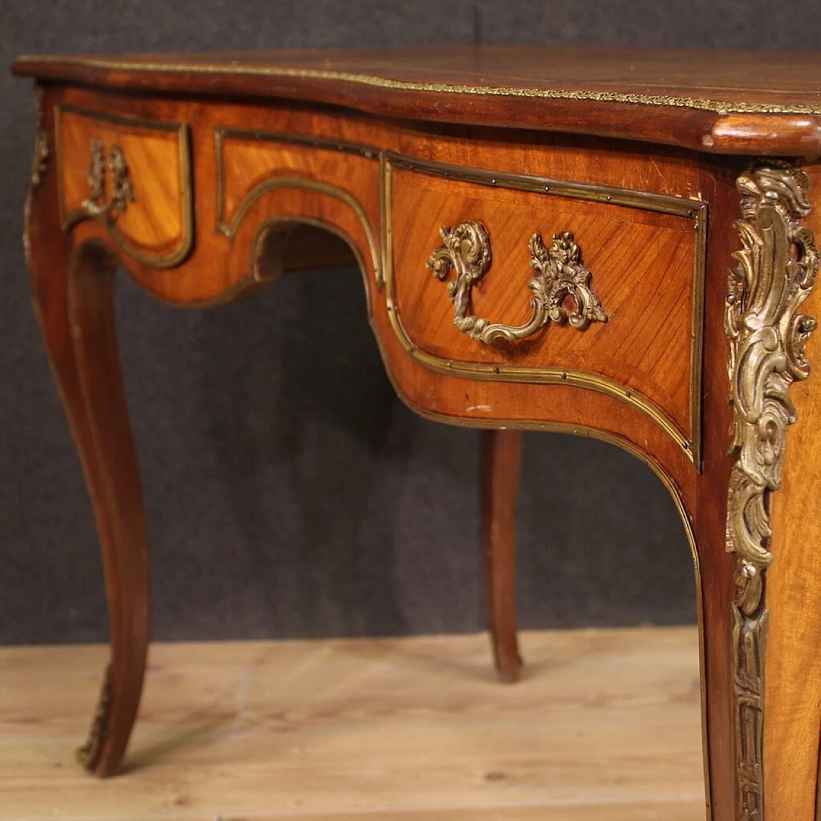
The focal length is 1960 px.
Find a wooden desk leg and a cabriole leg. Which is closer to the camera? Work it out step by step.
Wooden desk leg: at (100, 449), depth ≈ 203.8 cm
Cabriole leg: at (501, 544), depth ≈ 238.3 cm
Depths: 203.8 < 238.3
Closer: wooden desk leg
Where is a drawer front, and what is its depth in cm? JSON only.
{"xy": [550, 286], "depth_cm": 134.5}
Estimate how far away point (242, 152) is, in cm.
171.1
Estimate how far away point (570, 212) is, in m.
1.318
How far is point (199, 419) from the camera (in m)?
2.482
